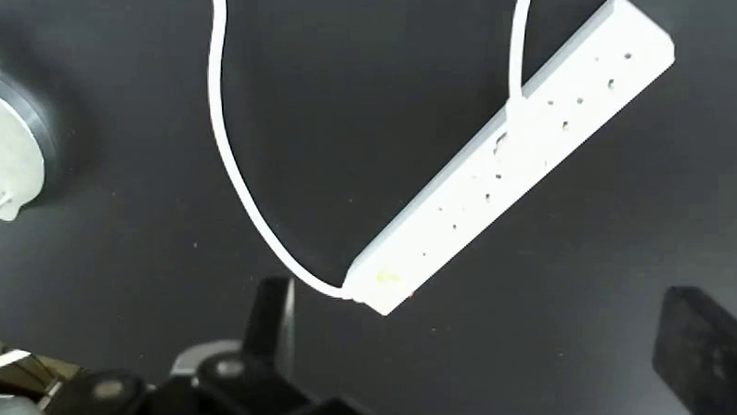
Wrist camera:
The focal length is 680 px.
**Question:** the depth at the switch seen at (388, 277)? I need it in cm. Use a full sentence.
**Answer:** Relative to the camera, the switch seen at (388, 277) sits at a depth of 59.2 cm.

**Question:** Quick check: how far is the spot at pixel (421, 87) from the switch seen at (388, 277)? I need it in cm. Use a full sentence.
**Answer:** The spot at pixel (421, 87) and the switch seen at (388, 277) sit about 16.9 cm from each other.

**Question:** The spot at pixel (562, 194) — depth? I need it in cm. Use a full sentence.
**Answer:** From the viewpoint of this photo, the spot at pixel (562, 194) is 54.1 cm away.

